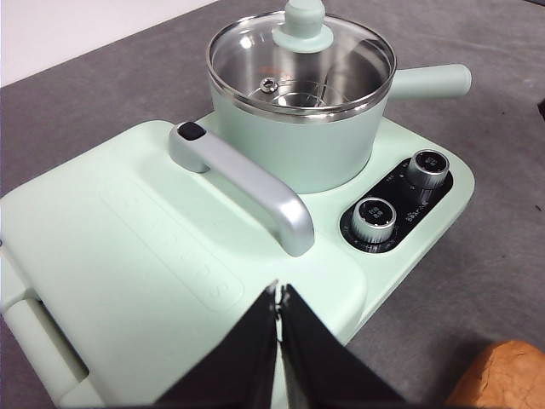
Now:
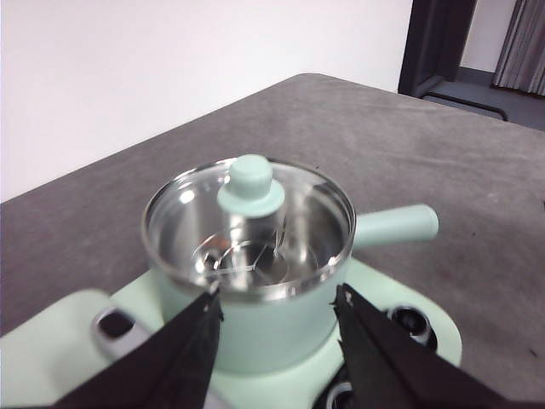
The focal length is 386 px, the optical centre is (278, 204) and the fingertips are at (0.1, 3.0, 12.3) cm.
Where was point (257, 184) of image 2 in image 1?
[310, 21]
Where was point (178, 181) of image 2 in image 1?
[240, 24]
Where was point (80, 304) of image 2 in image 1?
[153, 128]
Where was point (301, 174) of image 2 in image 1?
[348, 28]
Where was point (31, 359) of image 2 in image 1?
[119, 160]
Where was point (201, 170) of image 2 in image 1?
[258, 18]
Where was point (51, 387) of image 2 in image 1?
[139, 176]
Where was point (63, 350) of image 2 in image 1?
[145, 156]
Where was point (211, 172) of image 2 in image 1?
[267, 21]
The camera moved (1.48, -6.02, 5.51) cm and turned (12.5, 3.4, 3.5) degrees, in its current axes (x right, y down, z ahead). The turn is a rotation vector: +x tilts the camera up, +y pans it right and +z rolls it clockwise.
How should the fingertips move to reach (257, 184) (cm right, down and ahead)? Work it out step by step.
In image 1: (310, 21)
Lens distortion: small
With the camera's turn undone = (310, 21) rotated by (-12.5, -3.4, -3.5) degrees = (278, 115)
Shift in y = 115 − 184 = -69 px
Pixels from centre = 115 − 204 = -89 px
Depth = (focal length × move down − pixels from centre × move ahead) ÷ shift = (386 × (-6.02) − (-89) × 5.51) ÷ (-69) = (-2323.72 − (-490.39)) ÷ (-69) = -1833.33 ÷ (-69) = 26.6 cm
Right of the camera = (x − centre x) × depth ÷ focal length = (257 − 278) × 26.6 ÷ 386 = -1.4 cm
Down from the camera = (y − centre y) × depth ÷ focal length = (184 − 204) × 26.6 ÷ 386 = -1.4 cm
Offset = (right, down, depth) − fingertips = (-1.4, -1.4, 26.6) − (0.1, 3.0, 12.3) = (-1.5, -4.4, 14.3) cm
Between the fingers? no
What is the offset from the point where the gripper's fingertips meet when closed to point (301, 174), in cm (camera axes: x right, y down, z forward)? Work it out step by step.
In image 1: (348, 28)
Lens distortion: small
With the camera's turn undone = (348, 28) rotated by (-12.5, -3.4, -3.5) degrees = (313, 120)
Shift in y = 120 − 174 = -54 px
Pixels from centre = 120 − 204 = -84 px
Depth = (focal length × move down − pixels from centre × move ahead) ÷ shift = (386 × (-6.02) − (-84) × 5.51) ÷ (-54) = (-2323.72 − (-462.84)) ÷ (-54) = -1860.88 ÷ (-54) = 34.5 cm
Right of the camera = (x − centre x) × depth ÷ focal length = (301 − 278) × 34.5 ÷ 386 = 2.1 cm
Down from the camera = (y − centre y) × depth ÷ focal length = (174 − 204) × 34.5 ÷ 386 = -2.7 cm
Offset = (right, down, depth) − fingertips = (2.1, -2.7, 34.5) − (0.1, 3.0, 12.3) = (2.0, -5.7, 22.2) cm
Between the fingers? no
